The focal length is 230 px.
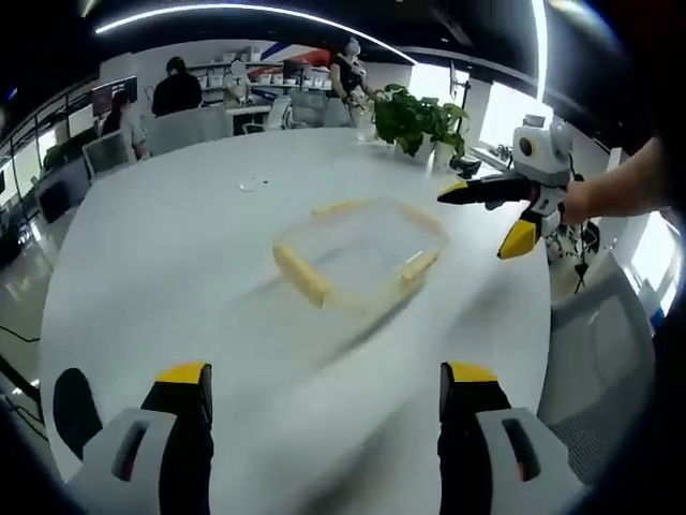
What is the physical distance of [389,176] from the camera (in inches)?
22.49

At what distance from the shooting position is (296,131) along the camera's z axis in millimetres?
976

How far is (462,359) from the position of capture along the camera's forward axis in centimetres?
18.9

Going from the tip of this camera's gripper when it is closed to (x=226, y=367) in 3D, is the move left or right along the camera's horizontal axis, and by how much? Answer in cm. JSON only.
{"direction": "left", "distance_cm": 8.8}

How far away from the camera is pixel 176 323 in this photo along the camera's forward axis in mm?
177

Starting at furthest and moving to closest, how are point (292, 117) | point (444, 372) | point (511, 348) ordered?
point (292, 117) > point (511, 348) > point (444, 372)

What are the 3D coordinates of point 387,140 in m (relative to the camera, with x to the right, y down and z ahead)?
(0.197, -0.460, 0.773)

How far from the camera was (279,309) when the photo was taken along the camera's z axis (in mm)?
213

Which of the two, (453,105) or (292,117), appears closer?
(453,105)

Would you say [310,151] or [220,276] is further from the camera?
[310,151]

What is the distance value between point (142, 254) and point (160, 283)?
0.083 m

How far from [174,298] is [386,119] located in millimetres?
785

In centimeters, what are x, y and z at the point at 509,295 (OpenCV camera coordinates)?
(26.9, 5.5, 27.4)

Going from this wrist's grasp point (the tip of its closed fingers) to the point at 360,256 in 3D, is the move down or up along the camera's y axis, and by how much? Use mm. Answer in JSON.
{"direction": "up", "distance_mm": 54}

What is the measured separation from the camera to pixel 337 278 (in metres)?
0.257

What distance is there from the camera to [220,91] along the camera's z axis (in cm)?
325.1

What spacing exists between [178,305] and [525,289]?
50.6 centimetres

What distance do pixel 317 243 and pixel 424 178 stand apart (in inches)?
19.14

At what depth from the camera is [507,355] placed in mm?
192

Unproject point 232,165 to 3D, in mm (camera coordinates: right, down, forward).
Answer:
(-273, -246, 517)

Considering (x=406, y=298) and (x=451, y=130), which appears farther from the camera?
(x=451, y=130)

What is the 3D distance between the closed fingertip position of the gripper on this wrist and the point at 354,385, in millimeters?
68

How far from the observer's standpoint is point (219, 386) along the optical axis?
0.143 m

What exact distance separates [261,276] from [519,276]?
0.428m

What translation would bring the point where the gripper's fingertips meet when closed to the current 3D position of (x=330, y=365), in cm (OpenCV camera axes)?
(-0.2, 3.8, 5.2)

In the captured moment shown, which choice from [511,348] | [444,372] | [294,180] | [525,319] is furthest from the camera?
[294,180]

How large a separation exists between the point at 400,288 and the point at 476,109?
19.814 ft
